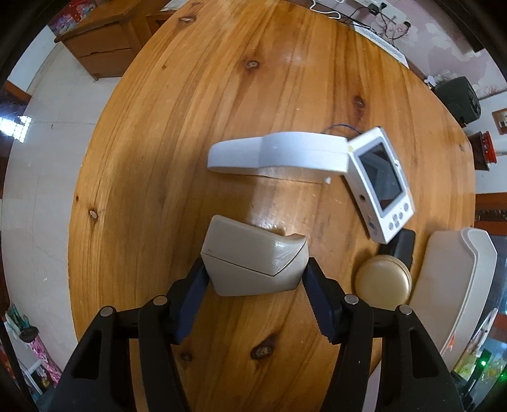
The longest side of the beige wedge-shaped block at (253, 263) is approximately 6 cm.
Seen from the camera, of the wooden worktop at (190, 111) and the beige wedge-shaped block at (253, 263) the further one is the wooden worktop.
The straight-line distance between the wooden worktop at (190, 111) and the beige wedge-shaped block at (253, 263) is 12 cm.
